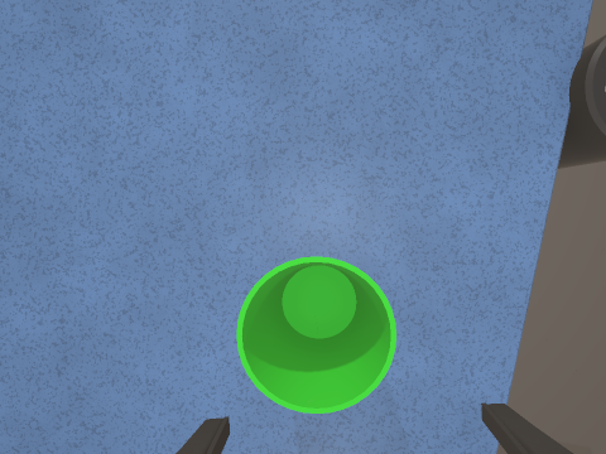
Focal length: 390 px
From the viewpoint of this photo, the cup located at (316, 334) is 28.2 centimeters away.
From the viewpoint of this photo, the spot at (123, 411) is 29.9 centimeters away.
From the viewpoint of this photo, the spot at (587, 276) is 108.4 centimeters away.
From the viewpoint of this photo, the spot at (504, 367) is 27.9 centimeters away.
